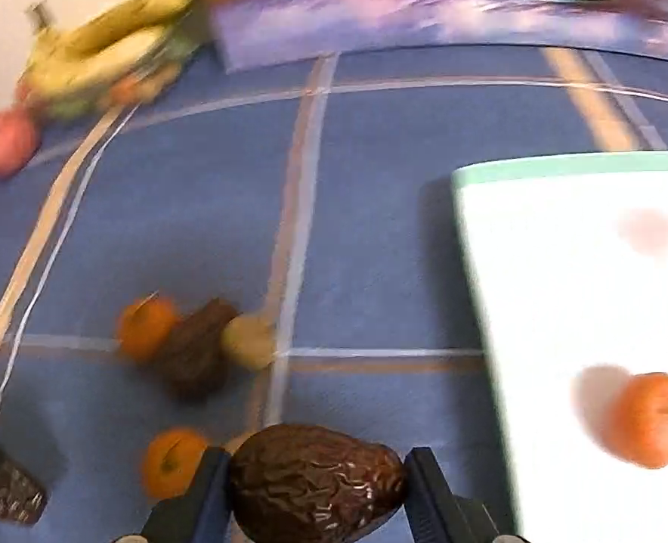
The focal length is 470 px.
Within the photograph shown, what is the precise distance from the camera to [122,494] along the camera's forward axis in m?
0.195

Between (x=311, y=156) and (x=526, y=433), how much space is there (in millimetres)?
217

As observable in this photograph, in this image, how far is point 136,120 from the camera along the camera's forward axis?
404 mm

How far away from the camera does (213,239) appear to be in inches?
11.11

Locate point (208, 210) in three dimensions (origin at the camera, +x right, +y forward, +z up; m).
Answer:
(-0.082, 0.299, 0.042)

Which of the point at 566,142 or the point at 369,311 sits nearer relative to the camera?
the point at 369,311

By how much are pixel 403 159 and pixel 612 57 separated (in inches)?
10.01

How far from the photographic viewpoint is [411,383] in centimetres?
20.4

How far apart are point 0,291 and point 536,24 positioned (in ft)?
1.673

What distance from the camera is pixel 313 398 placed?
20.9 cm

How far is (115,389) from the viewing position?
0.233 m

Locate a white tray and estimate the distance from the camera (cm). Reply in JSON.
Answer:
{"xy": [557, 215], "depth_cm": 23.9}

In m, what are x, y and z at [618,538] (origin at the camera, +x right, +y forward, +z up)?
(0.121, 0.142, -0.104)

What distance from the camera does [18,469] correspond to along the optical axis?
157 millimetres

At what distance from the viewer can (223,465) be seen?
0.101 meters

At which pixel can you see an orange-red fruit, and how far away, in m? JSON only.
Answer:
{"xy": [653, 417], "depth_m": 0.141}

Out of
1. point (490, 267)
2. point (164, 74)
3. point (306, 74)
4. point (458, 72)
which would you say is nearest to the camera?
point (490, 267)

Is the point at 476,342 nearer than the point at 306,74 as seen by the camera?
Yes

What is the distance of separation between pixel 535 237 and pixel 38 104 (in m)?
0.490
